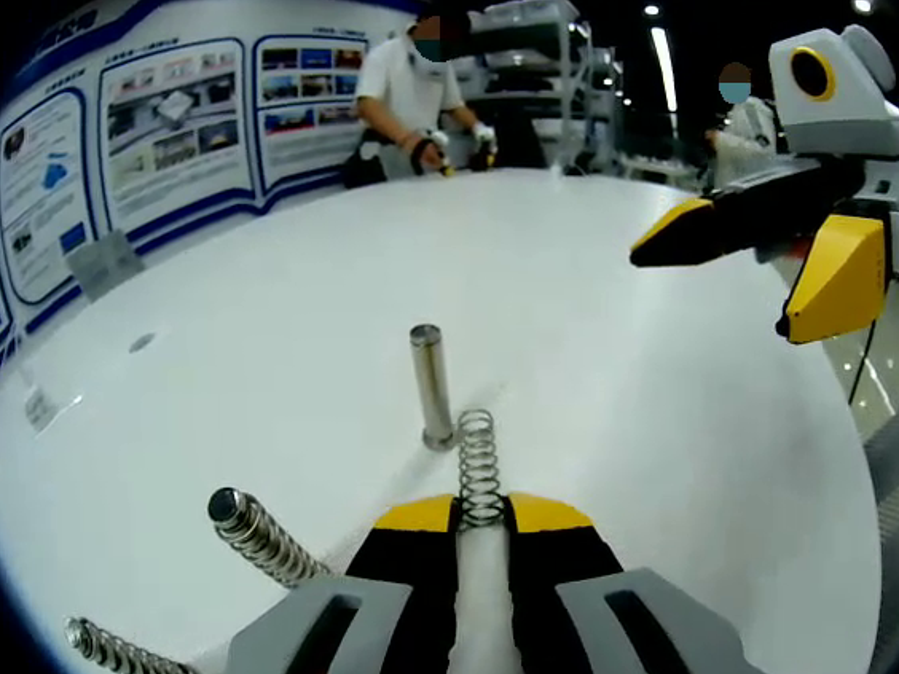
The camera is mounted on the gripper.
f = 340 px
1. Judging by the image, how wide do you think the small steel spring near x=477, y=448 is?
0.016 meters
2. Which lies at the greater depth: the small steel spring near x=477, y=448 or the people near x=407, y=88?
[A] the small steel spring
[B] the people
[B] the people
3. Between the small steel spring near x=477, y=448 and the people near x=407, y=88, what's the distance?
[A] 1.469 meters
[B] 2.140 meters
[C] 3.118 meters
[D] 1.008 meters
[A] 1.469 meters
